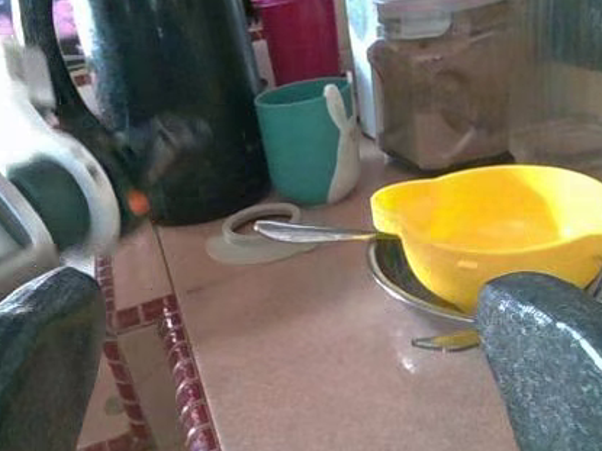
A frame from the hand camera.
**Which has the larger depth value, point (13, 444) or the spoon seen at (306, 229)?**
spoon seen at (306, 229)

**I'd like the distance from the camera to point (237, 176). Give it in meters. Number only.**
0.522

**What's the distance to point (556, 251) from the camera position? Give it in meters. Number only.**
0.284

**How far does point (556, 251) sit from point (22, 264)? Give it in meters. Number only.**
0.238

